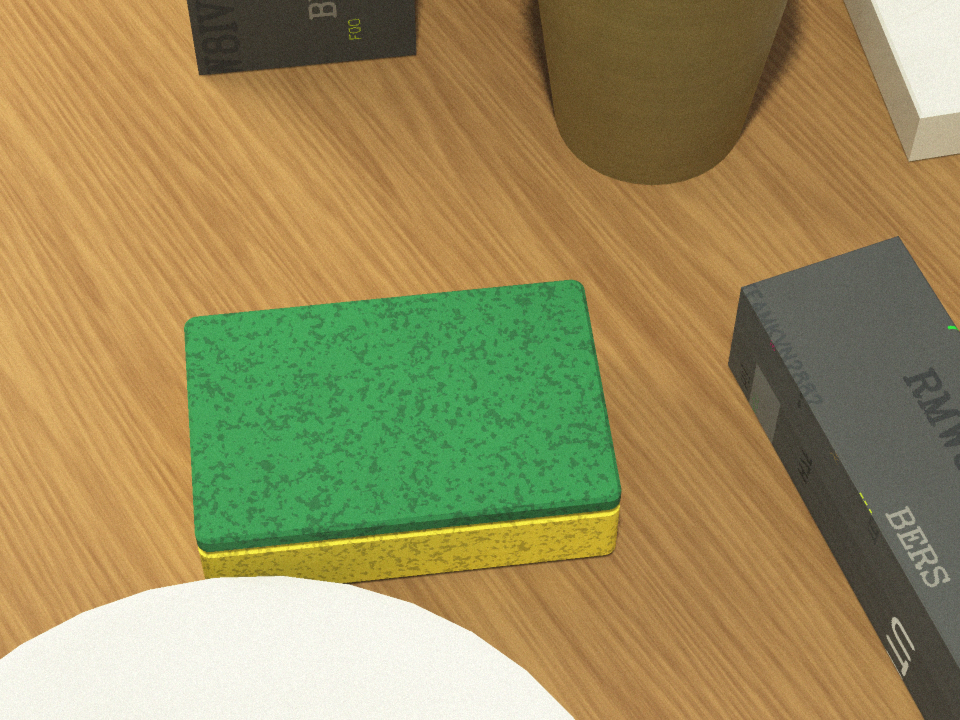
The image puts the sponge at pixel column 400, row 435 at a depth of 534 mm.
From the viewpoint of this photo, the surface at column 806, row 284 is 551 mm away.
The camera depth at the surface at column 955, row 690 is 497 mm.
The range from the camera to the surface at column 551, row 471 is 528 mm.
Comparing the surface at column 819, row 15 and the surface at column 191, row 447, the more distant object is the surface at column 819, row 15.
